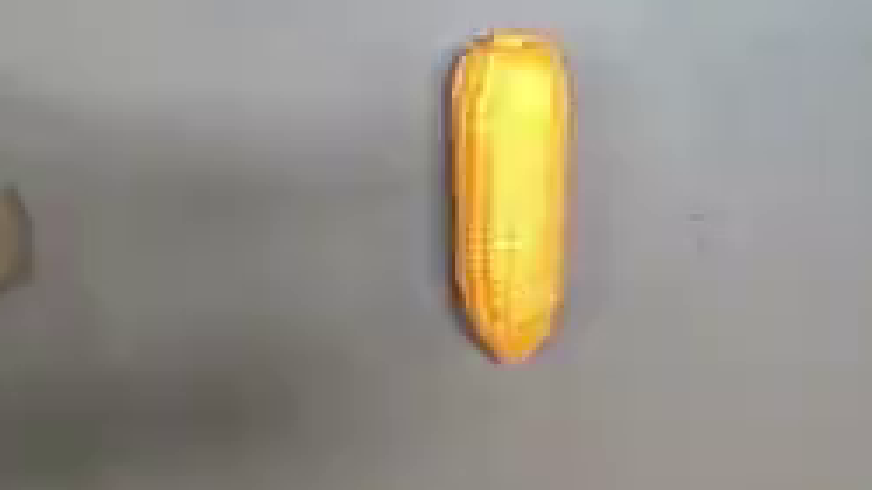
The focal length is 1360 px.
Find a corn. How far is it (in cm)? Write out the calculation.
Position in the image: (513, 85)
Edge pixels: (509, 33), (509, 362)
Span in pixels = 362 - 33 = 329 px
Physical span ~ 13.5 cm
Depth = focal length * physical span / span in pixels = 1360 * 13.5 / 329 = 55.8 cm
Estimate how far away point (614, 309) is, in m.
0.589
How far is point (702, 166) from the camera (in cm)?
57.8
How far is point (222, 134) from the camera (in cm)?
57.8
